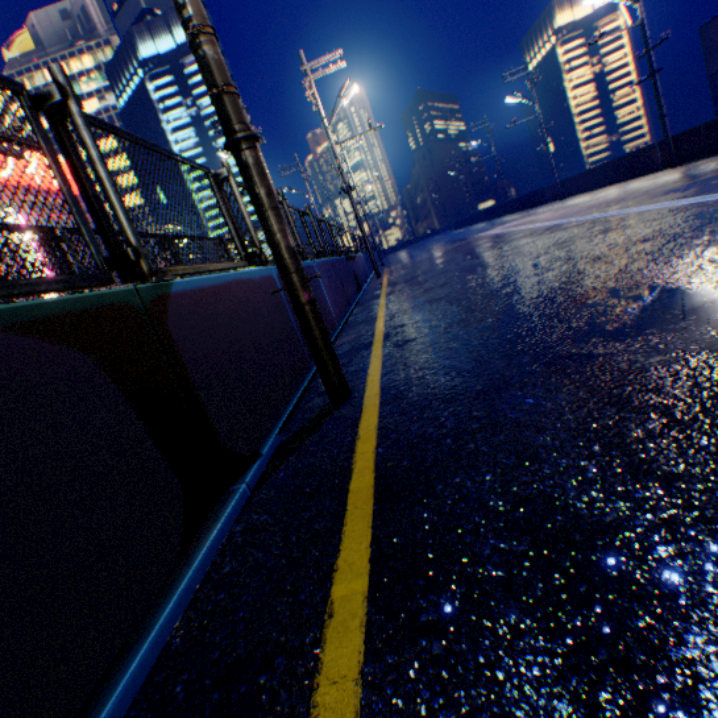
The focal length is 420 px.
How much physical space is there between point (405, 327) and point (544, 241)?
5625 mm

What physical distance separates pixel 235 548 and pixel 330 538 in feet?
1.69

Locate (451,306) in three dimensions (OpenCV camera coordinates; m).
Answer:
(1.31, -0.76, 6.03)

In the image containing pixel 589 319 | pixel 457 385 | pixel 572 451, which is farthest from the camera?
pixel 589 319

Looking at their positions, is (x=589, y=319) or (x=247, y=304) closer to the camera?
(x=589, y=319)

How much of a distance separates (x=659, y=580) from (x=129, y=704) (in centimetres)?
163

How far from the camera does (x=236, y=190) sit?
4.74m

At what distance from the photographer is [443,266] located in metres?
12.7

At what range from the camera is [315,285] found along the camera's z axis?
7.17m

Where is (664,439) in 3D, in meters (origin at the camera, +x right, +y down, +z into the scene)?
(1.20, 0.31, 1.69)

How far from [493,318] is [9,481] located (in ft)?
13.6

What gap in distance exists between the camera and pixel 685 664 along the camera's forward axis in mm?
964

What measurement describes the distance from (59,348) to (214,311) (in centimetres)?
148

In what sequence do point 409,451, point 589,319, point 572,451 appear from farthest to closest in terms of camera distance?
point 589,319, point 409,451, point 572,451

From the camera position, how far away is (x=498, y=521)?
5.20ft

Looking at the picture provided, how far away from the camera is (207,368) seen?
2.77 meters

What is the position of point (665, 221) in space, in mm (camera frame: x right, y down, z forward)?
(4604, -2067, 6347)

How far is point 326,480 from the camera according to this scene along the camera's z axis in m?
2.36

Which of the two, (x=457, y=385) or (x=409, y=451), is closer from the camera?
(x=409, y=451)

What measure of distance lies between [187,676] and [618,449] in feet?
5.79

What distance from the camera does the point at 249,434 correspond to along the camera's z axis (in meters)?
3.06

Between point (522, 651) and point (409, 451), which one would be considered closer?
point (522, 651)

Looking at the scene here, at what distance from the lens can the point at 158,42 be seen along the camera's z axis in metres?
76.4
